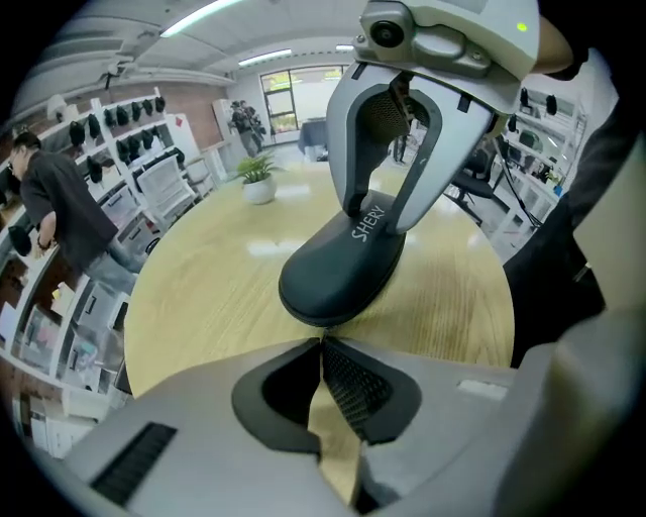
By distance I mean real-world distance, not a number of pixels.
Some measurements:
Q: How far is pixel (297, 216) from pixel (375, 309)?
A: about 17.0 centimeters
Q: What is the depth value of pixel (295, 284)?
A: about 9.6 centimeters
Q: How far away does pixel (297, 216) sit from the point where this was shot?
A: about 22.3 centimeters
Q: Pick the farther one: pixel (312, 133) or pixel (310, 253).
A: pixel (312, 133)
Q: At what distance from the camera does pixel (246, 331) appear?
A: about 12.0 centimeters
